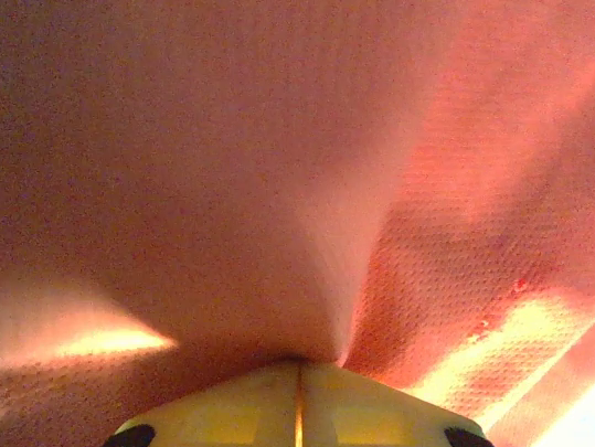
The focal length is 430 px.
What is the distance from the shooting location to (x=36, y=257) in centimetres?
7.2

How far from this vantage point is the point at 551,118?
0.106 m

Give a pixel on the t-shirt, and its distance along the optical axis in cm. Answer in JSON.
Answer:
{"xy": [271, 159], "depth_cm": 8.0}

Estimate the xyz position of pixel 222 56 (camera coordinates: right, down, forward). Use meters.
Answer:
(-0.012, -0.027, 0.069)

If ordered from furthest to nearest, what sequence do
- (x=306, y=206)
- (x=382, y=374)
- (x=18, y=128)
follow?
1. (x=382, y=374)
2. (x=306, y=206)
3. (x=18, y=128)

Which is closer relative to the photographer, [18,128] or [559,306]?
[18,128]

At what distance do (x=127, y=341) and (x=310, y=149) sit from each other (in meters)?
0.052

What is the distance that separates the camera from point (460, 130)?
0.096 meters

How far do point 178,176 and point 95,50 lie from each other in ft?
0.076

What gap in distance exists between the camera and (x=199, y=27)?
65 millimetres

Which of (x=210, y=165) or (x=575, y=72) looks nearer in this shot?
(x=210, y=165)

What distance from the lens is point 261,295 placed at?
0.090 m

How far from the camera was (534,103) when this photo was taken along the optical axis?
10.2 centimetres

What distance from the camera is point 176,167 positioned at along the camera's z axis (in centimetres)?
7.4

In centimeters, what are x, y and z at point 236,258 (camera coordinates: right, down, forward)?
(-1.2, 0.7, 8.5)

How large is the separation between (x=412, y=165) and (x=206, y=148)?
0.046 m

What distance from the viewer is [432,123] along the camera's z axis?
0.306 feet
